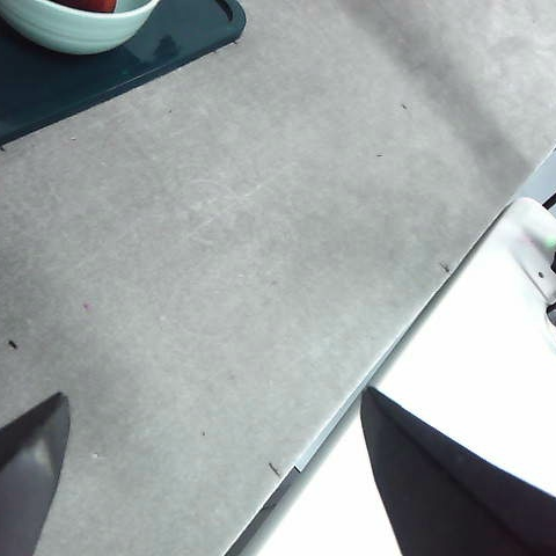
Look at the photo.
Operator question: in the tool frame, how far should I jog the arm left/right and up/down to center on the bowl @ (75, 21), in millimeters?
83 mm to the left, then 104 mm up
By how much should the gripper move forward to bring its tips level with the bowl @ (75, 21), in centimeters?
23.5 cm
